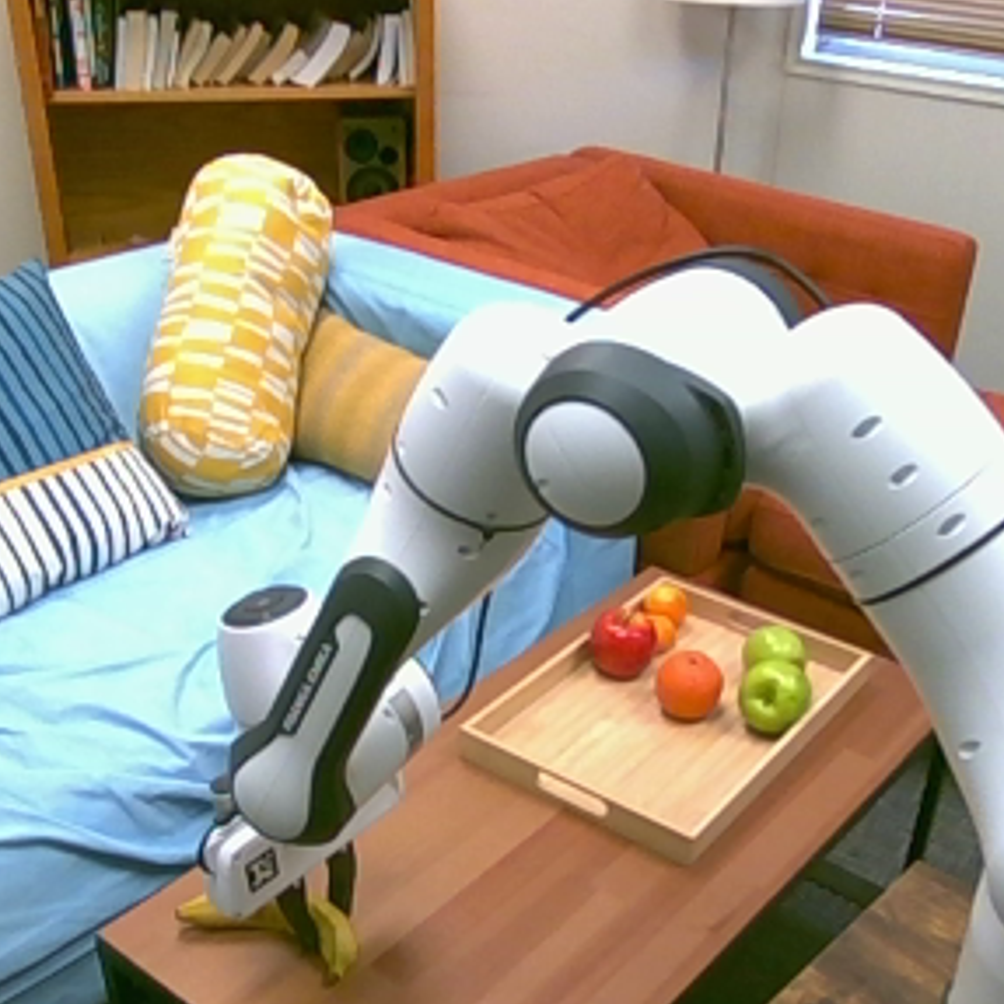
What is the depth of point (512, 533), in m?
0.860
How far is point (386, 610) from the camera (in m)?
0.864
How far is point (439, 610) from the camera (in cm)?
87.2
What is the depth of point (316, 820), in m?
0.959
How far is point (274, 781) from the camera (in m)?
0.954
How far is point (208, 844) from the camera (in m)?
1.089
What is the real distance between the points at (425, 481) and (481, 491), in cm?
3.8
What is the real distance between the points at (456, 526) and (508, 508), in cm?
3.5
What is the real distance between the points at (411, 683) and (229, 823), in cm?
19.8
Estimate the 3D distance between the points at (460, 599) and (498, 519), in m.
0.062
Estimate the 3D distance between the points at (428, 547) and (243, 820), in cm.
35.6
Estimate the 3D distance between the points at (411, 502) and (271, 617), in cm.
21.7
